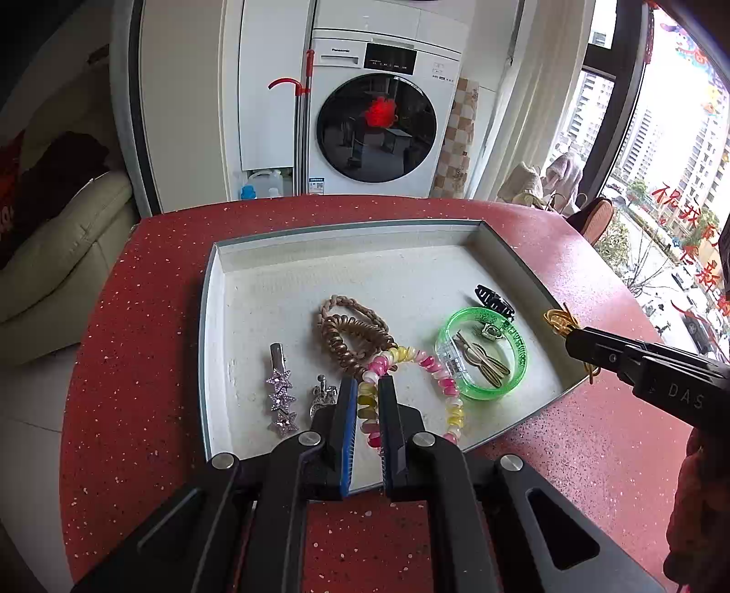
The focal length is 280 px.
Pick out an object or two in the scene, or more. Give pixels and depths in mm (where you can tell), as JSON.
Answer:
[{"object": "white tray", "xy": [256, 292], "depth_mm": 230}, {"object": "green bangle", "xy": [516, 354]}, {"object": "silver charm", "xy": [322, 395], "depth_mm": 174}, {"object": "brown coil hair tie", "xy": [351, 340]}, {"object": "star hair clip", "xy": [281, 397], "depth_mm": 168}]

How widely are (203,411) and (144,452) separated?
0.253 feet

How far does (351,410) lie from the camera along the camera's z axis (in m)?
0.10

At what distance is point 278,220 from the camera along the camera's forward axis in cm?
31.4

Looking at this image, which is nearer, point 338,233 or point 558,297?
point 338,233

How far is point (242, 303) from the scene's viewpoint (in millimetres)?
221

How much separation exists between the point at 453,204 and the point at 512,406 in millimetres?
320

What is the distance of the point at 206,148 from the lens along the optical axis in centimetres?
62.8

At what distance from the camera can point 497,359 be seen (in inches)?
8.35

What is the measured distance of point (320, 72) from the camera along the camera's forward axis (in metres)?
0.72

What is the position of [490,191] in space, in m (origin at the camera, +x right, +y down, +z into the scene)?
(0.558, -0.547, 1.111)

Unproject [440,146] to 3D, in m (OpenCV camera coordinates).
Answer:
(0.323, -0.739, 1.069)

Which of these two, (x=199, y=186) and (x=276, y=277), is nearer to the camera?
(x=276, y=277)

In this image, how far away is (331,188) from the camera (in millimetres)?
1129

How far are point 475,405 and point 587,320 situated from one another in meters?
0.22

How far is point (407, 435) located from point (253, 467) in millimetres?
49

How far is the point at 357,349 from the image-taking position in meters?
0.20

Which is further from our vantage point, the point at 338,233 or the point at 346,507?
the point at 338,233
